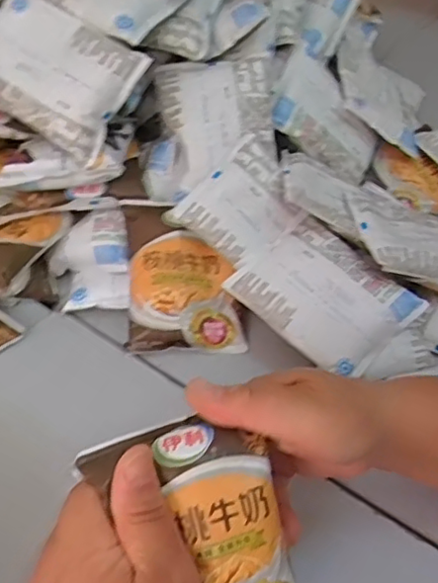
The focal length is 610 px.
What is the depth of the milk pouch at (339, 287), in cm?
48.2
